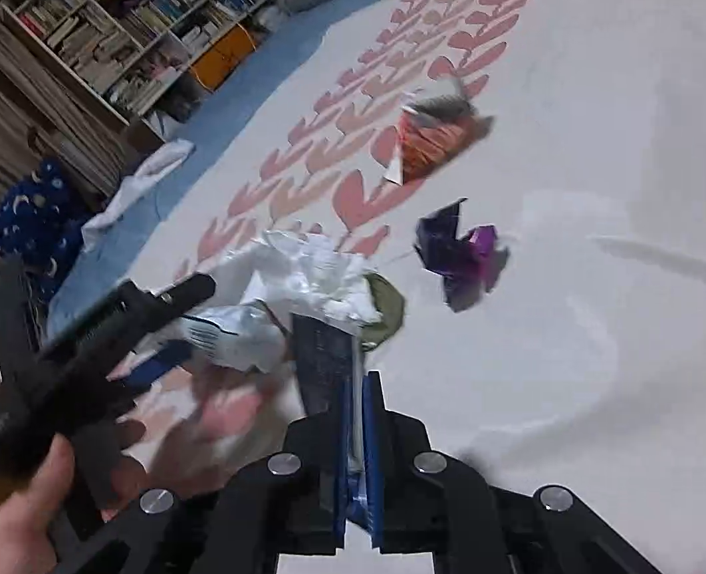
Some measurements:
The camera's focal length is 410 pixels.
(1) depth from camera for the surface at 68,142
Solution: 82.2 inches or so.
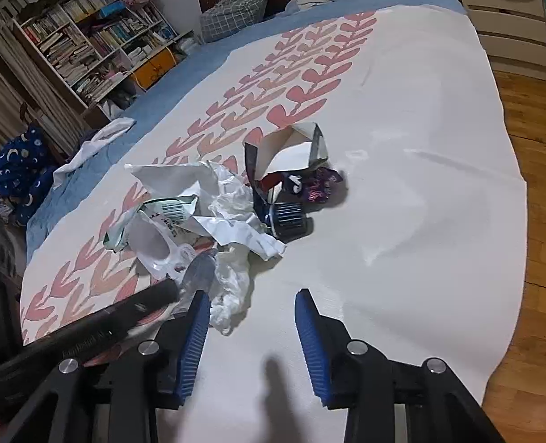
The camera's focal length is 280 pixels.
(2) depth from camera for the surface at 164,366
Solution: 2.8 inches or so.
